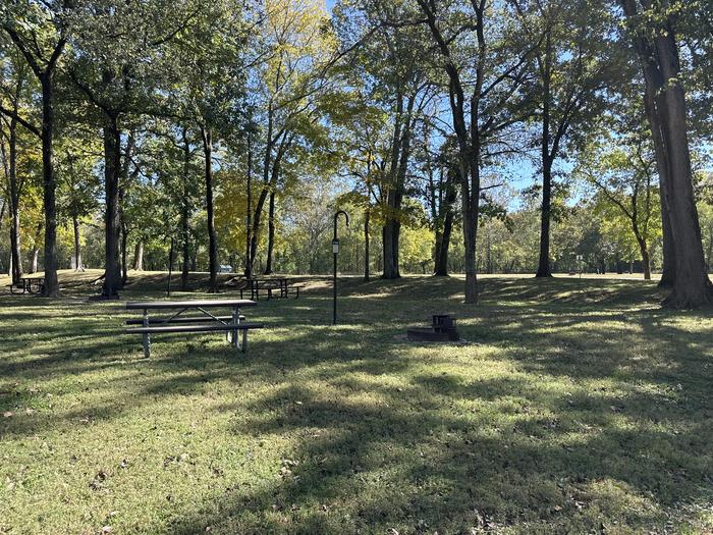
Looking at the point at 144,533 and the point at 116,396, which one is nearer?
the point at 144,533

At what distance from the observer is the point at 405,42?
14.7 metres

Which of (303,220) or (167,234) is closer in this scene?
(167,234)

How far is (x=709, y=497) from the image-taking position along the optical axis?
2994 millimetres

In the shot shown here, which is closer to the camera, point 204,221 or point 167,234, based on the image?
point 167,234

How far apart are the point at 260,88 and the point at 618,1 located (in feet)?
58.9

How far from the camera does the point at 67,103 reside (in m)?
15.6

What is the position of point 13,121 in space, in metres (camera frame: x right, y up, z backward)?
(-15.04, 6.39, -20.89)

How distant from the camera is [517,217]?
64188 mm

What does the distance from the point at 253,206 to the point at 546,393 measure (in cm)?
2399

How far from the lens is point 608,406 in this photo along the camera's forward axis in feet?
15.4

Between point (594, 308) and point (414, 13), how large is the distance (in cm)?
1026

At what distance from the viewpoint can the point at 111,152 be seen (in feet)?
53.1

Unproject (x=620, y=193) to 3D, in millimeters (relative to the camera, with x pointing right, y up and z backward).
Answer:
(17867, 5026, -32188)

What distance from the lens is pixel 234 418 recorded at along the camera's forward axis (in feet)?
13.7

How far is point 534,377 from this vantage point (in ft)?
18.7

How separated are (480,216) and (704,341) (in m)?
14.5

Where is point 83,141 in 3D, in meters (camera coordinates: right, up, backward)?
(-11.22, 5.18, -19.53)

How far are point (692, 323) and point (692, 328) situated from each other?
76 cm

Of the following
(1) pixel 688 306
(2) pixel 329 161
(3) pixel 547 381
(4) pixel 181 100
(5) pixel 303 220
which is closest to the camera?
(3) pixel 547 381

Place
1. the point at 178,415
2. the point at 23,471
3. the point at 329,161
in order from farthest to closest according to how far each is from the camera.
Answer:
the point at 329,161 → the point at 178,415 → the point at 23,471

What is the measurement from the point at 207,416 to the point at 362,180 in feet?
64.8

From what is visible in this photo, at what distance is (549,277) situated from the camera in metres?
22.5
